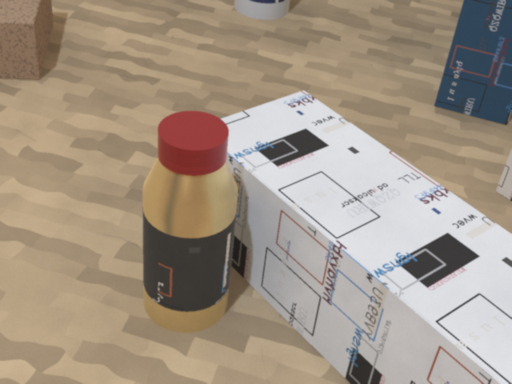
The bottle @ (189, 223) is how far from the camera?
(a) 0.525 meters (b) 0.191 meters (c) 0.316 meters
(c) 0.316 meters
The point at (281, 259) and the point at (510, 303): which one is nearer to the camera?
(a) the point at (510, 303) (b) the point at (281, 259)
(a) the point at (510, 303)
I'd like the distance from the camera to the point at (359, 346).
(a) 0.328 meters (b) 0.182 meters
(a) 0.328 meters
